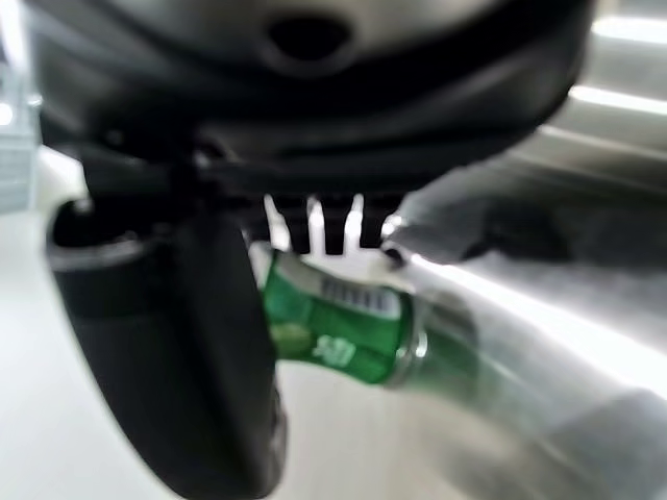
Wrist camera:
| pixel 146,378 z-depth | 2.4 inches |
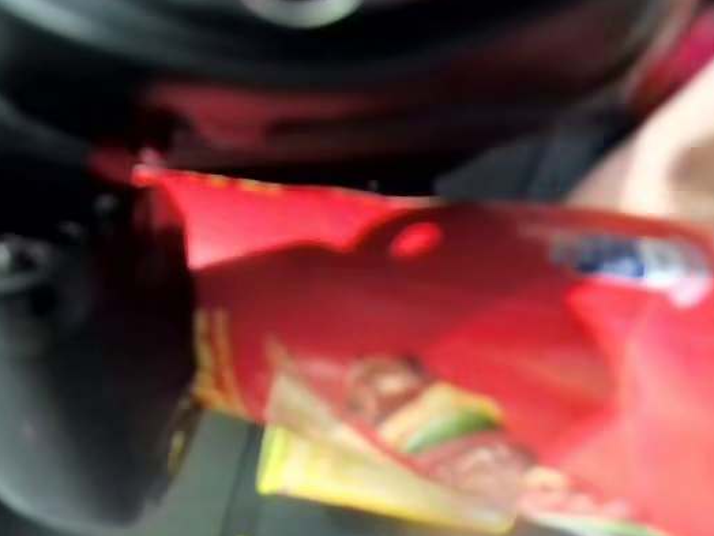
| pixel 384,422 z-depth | 3.1 inches |
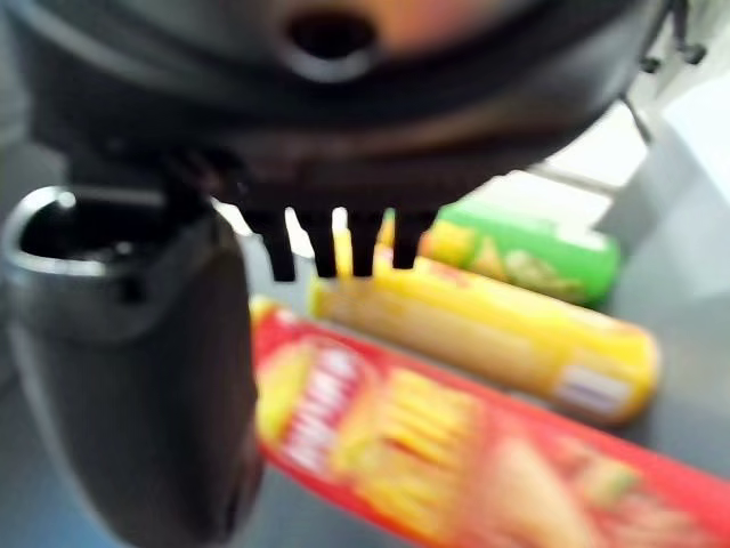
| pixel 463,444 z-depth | 4.9 inches |
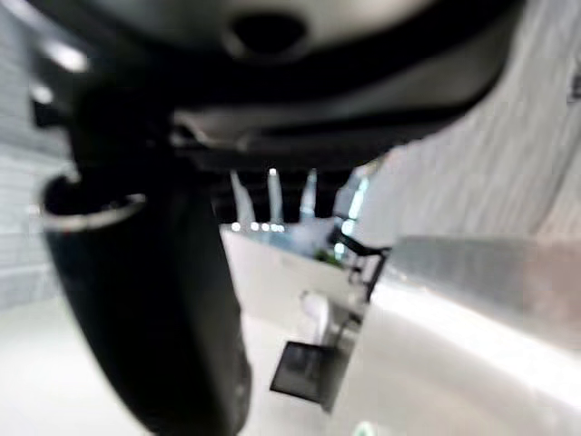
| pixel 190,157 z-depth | 2.5 inches |
